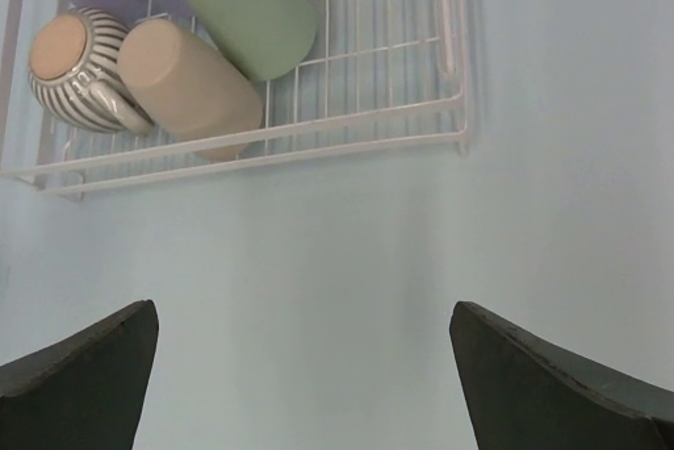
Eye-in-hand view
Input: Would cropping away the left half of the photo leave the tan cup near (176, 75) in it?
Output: no
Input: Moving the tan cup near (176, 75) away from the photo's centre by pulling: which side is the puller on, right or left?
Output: left
